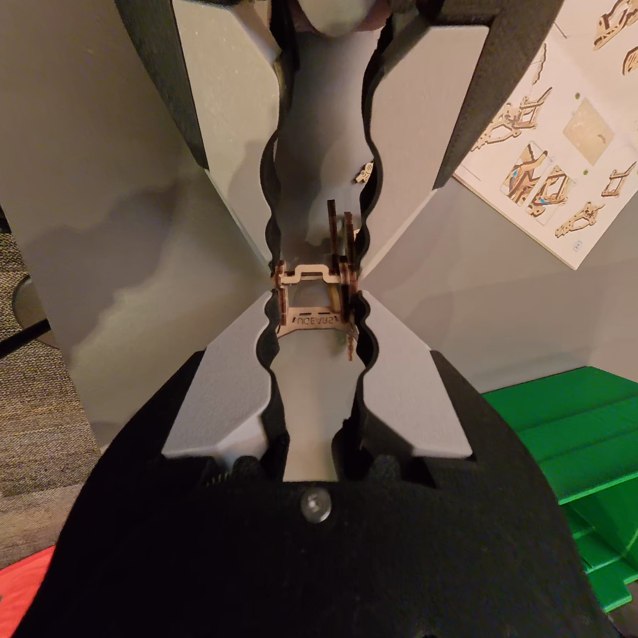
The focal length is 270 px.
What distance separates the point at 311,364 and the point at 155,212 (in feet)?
0.444

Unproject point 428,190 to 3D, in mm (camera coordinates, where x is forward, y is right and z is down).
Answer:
(94, 39, -45)

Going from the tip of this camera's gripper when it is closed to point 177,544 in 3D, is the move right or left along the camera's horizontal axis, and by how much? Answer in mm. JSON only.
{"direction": "left", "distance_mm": 24}

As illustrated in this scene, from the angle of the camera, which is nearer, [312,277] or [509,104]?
[312,277]

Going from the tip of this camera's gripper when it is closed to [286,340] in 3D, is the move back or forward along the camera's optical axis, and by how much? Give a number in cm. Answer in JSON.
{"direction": "forward", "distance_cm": 3.6}

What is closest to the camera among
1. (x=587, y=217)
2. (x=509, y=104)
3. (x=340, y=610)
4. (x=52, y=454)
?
(x=340, y=610)

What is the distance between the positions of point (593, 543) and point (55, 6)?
583 mm

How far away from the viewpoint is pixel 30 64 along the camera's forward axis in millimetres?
113

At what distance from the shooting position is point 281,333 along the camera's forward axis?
0.459 ft

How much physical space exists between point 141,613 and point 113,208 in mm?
163

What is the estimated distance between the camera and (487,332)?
9.04 inches

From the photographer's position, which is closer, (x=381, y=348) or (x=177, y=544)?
(x=177, y=544)

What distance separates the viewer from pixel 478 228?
0.630ft

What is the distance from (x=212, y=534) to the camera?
0.045 metres

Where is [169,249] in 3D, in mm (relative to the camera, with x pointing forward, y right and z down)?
(151, -84, -39)

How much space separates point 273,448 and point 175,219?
0.177 m

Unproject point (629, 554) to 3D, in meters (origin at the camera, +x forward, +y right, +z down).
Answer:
(0.277, 0.321, 0.243)

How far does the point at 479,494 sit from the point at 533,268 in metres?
0.227

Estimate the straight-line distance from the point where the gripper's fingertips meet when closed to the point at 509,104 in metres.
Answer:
0.164

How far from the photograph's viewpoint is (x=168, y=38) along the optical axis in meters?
0.066

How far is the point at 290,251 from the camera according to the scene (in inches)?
6.58

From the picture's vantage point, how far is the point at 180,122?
0.268ft

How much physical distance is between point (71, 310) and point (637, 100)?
1.237ft

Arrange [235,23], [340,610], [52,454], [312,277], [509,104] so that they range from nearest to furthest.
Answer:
[340,610] < [235,23] < [312,277] < [509,104] < [52,454]

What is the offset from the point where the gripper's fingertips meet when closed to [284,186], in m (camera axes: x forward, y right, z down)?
(0.001, -0.020, -0.061)

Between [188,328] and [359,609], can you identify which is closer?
[359,609]

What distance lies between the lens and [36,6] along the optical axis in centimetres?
10.8
